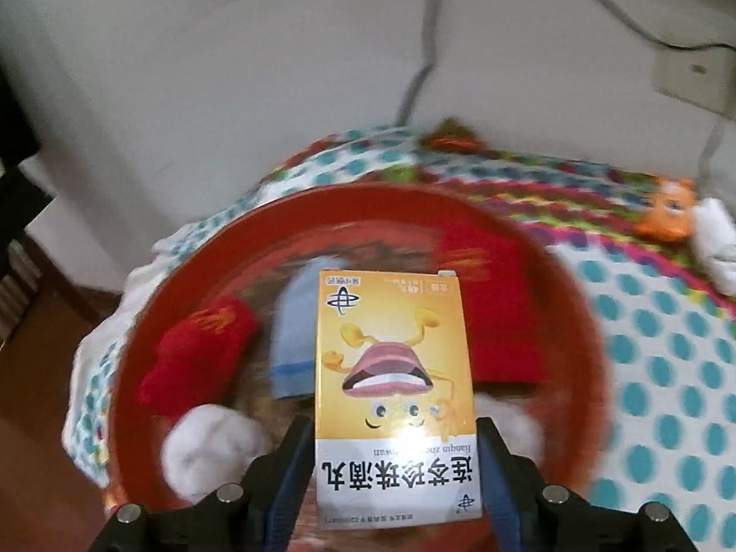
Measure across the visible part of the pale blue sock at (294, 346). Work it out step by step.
True size ≈ 9.1 cm
Edge pixels: (280, 397), (321, 256)
Size in the image = sqrt((321 - 280)^2 + (397 - 256)^2) = 147 px
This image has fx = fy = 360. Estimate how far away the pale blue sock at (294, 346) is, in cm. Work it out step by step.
Distance from the camera = focal length * true size / size in the image = 360 * 9.1 / 147 = 22.3 cm
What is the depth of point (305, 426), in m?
0.101
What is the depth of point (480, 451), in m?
0.098
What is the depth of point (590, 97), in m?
0.278
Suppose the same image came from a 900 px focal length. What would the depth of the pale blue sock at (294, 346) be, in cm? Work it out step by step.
Distance from the camera = focal length * true size / size in the image = 900 * 9.1 / 147 = 55.7 cm
